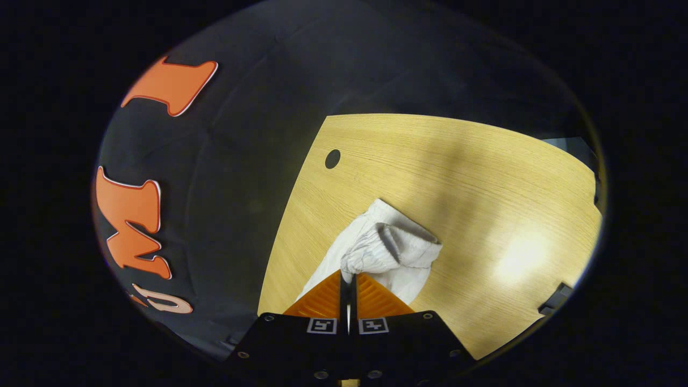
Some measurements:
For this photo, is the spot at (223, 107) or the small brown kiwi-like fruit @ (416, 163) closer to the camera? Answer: no small brown kiwi-like fruit visible
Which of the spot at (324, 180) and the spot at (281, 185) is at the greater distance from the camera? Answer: the spot at (281, 185)
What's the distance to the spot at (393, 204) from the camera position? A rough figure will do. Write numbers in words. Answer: twenty-six centimetres
